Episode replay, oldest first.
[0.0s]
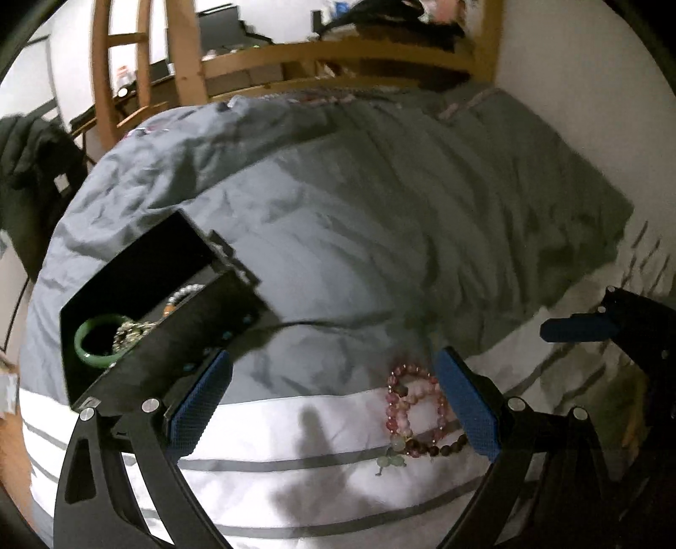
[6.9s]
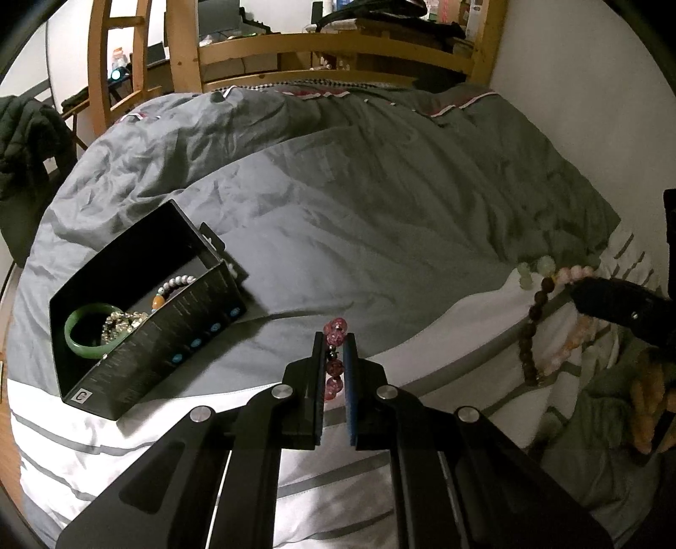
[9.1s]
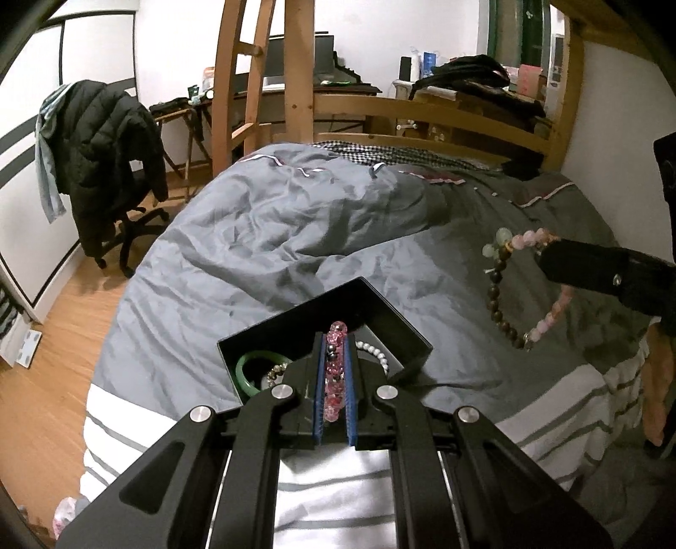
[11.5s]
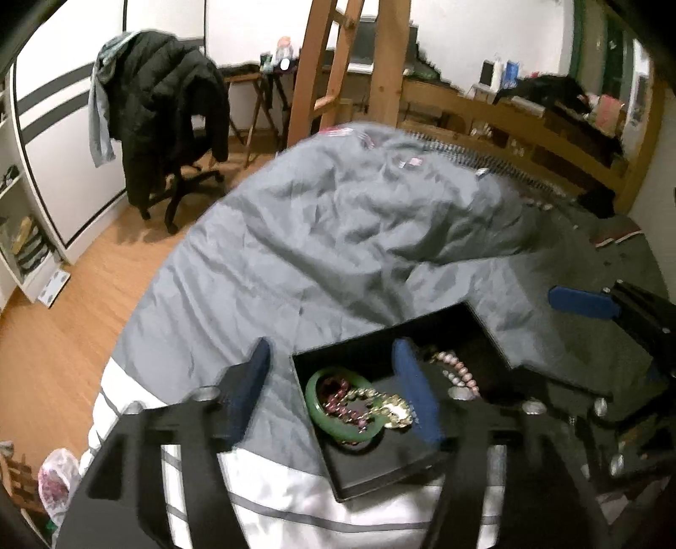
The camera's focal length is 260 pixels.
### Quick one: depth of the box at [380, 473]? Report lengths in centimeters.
18 cm

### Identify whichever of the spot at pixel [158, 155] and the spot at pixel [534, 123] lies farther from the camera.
the spot at pixel [158, 155]

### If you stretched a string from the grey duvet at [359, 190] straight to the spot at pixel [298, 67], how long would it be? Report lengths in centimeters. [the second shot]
177 cm

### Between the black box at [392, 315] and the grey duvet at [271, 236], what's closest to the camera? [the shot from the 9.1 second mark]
the black box

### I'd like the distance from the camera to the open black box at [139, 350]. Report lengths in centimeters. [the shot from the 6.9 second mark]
14 cm

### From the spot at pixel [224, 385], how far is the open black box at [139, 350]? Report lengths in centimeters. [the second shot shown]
7 cm

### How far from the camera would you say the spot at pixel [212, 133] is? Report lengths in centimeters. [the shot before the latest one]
50 cm

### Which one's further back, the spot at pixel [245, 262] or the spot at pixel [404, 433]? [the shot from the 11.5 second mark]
the spot at pixel [245, 262]

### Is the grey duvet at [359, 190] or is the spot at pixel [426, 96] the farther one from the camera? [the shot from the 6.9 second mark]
the spot at pixel [426, 96]

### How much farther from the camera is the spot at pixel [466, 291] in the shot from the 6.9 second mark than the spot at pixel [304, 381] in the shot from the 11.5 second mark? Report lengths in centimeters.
4 cm

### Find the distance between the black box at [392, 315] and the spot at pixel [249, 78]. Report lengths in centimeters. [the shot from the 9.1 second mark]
82 cm

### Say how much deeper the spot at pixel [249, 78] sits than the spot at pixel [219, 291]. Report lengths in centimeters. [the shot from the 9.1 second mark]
27 cm

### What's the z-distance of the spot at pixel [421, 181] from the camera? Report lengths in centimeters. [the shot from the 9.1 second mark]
45 cm

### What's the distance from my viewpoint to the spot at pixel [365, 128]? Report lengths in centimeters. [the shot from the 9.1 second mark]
168 cm

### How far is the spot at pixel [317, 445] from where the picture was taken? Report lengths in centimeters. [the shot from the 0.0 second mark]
15 cm

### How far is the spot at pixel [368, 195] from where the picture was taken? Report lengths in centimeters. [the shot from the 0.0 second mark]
29 cm

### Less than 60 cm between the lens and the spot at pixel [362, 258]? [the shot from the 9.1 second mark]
yes

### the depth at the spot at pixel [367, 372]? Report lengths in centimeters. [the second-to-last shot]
9 cm

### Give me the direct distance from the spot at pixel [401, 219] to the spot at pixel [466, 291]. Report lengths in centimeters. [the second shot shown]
11 cm

